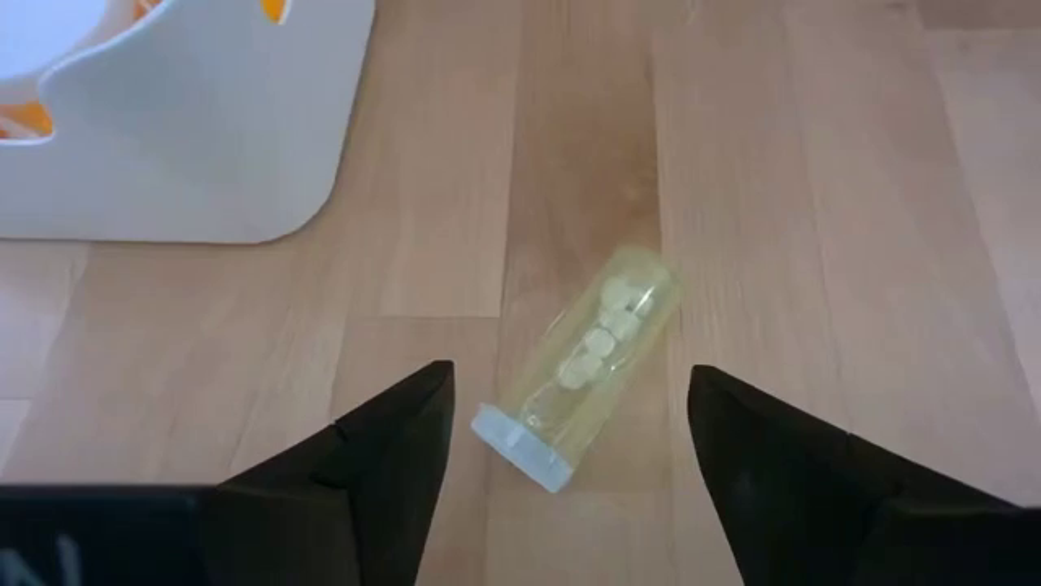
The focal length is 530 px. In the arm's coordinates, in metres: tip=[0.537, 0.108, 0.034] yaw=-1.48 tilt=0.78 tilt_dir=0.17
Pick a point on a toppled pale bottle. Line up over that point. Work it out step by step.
Toppled pale bottle: pixel (592, 362)
Where the gripper would land: (573, 420)
Gap right in the picture ≈ 0.005 m
Gap up in the picture ≈ 0.016 m
Picture right, in the arm's axes = (cos(yaw), sin(yaw)) = (cos(-1.48), sin(-1.48)) = (0.091, -0.996)
Picture up, in the arm's axes = (-sin(yaw), cos(yaw)) = (0.996, 0.091)
Move = gap right · picture right + gap up · picture up = 0.005 · (0.091, -0.996) + 0.016 · (0.996, 0.091) = (0.016, -0.004) m
Goal = tip + move = (0.537, 0.108) + (0.016, -0.004) = (0.553, 0.104) m
Length of the move = √(0.016² + (-0.004)²) = 0.016 m
Lined up already (within 0.02 m)? 0.016 < 0.02, so yes
